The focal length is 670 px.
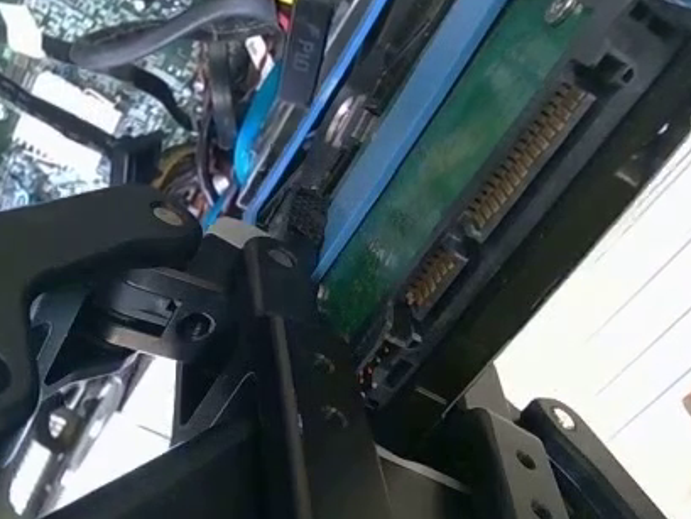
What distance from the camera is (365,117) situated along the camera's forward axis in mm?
147

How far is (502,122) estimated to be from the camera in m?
0.097

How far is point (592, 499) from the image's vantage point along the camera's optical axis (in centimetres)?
10.4

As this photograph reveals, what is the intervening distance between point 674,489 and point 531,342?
218 millimetres

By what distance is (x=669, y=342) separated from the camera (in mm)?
462

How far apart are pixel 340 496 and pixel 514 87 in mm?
62

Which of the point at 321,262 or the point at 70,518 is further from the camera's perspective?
the point at 321,262

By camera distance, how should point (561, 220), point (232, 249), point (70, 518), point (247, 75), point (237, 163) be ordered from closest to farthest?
point (70, 518) < point (561, 220) < point (232, 249) < point (237, 163) < point (247, 75)

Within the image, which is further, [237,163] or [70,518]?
[237,163]

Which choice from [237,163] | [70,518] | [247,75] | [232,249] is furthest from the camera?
[247,75]

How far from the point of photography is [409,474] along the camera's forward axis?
0.296ft

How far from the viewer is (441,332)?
0.100 metres

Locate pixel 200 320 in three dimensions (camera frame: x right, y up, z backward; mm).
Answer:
(-24, -10, -107)

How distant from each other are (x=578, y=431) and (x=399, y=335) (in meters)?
0.038

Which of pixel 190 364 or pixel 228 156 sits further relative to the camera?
pixel 228 156

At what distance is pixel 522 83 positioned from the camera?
0.316 ft

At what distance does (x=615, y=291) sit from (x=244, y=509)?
1.351ft

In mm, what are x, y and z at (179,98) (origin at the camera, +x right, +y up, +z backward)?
(-86, 84, -347)

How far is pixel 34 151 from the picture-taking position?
0.357 meters

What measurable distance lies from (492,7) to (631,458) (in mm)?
500

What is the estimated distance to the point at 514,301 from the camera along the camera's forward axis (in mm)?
97

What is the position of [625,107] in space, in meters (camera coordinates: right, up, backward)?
(0.035, 0.019, -0.085)
